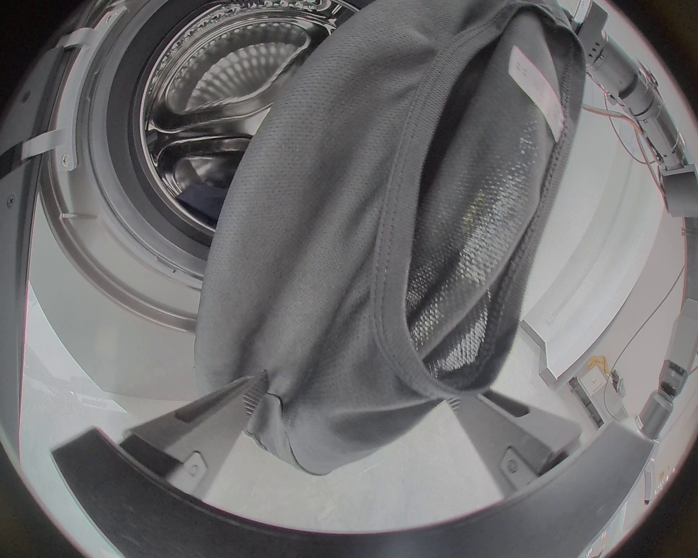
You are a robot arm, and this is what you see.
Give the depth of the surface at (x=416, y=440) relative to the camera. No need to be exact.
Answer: about 37 centimetres
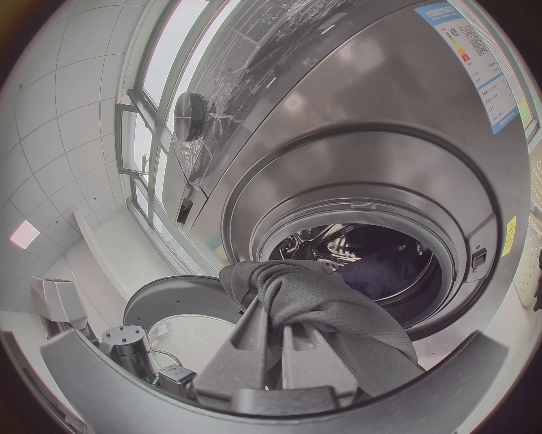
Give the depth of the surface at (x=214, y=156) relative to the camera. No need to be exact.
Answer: about 16 centimetres
